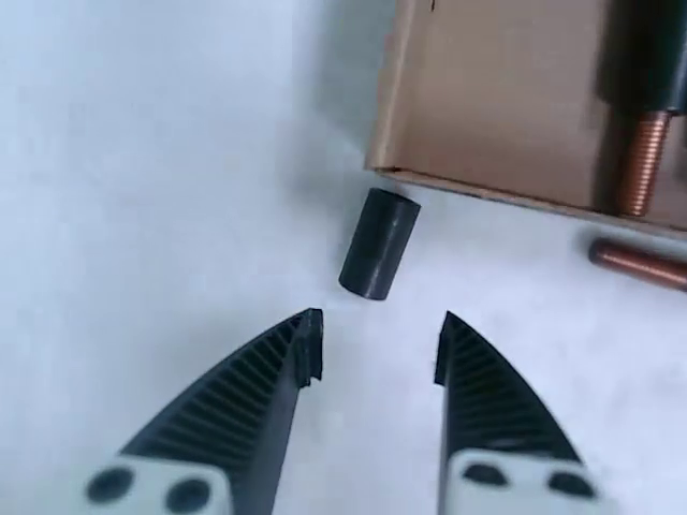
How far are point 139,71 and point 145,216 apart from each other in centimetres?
5.3

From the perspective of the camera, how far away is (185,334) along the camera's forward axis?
193 millimetres

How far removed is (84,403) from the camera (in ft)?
0.681

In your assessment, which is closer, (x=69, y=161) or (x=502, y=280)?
(x=502, y=280)

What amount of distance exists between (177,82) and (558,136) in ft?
0.440

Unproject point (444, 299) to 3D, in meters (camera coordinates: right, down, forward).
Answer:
(0.032, 0.015, 0.172)

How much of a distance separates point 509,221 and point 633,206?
3.6cm

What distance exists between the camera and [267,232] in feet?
0.591

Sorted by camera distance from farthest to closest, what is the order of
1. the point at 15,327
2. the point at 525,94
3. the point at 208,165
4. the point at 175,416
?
the point at 15,327 → the point at 208,165 → the point at 525,94 → the point at 175,416

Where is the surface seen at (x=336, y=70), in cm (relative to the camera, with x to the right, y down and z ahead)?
(-0.6, -6.5, 16.7)

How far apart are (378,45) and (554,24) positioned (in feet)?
0.183

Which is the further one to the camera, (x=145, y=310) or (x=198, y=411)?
(x=145, y=310)

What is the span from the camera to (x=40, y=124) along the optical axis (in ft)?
0.623

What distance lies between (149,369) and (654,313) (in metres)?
0.189

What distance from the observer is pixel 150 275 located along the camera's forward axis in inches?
7.54

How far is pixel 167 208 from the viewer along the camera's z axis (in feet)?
0.609

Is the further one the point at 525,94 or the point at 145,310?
the point at 145,310

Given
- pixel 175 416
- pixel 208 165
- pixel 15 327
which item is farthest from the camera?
pixel 15 327

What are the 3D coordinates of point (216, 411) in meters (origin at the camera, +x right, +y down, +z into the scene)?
(-0.027, 0.030, 0.094)

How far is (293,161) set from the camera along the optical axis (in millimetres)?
174

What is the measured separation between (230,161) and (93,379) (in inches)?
4.36

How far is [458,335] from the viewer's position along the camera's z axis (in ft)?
0.401

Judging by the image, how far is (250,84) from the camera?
17.3cm
